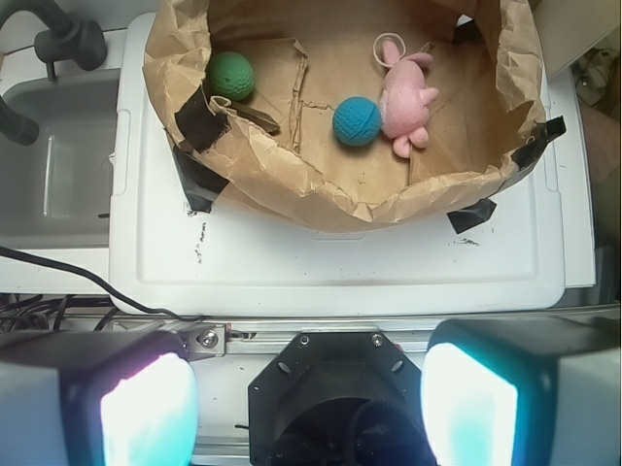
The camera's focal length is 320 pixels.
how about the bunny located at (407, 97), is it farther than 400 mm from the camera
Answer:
nope
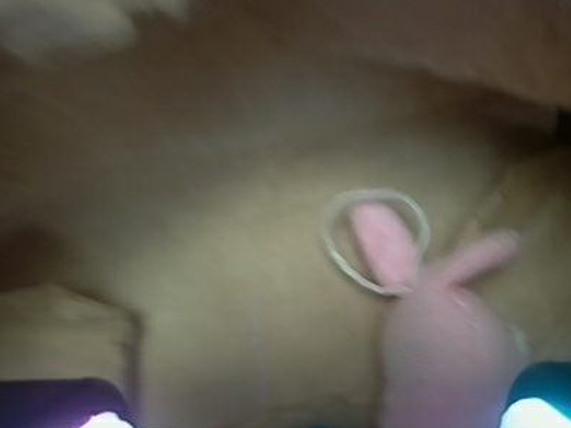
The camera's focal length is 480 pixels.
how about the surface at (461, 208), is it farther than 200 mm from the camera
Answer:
nope
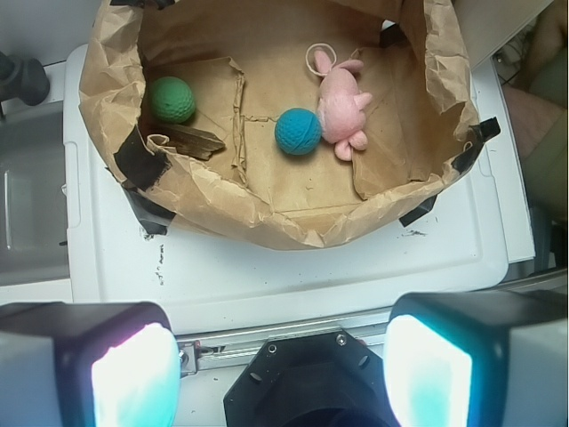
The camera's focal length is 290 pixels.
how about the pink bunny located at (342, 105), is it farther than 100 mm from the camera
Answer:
yep
